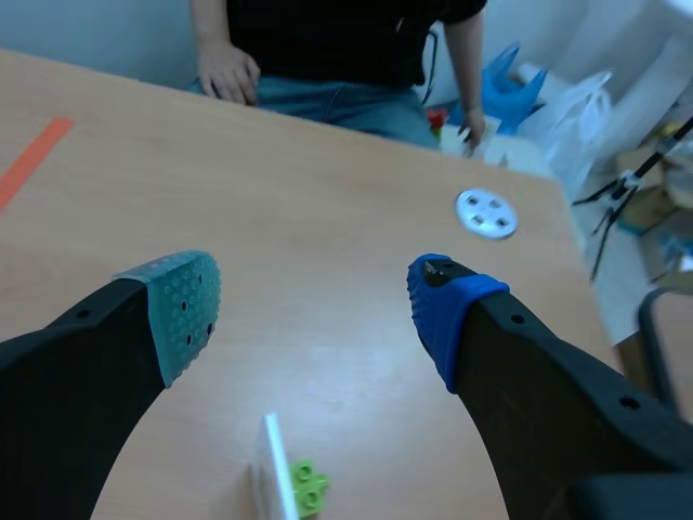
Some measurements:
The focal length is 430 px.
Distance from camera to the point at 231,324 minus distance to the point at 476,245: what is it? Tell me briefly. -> Just about -128mm.
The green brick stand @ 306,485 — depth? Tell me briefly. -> The camera is 276mm from the green brick stand @ 306,485.
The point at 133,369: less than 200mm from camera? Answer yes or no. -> yes
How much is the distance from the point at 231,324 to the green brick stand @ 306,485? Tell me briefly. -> Somewhere around 140mm.
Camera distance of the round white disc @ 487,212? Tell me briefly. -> Approximately 516mm.
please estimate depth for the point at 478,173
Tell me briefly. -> I'd say 565mm.
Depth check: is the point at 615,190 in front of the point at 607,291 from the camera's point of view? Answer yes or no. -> yes
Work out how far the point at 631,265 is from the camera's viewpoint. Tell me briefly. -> 1894mm.
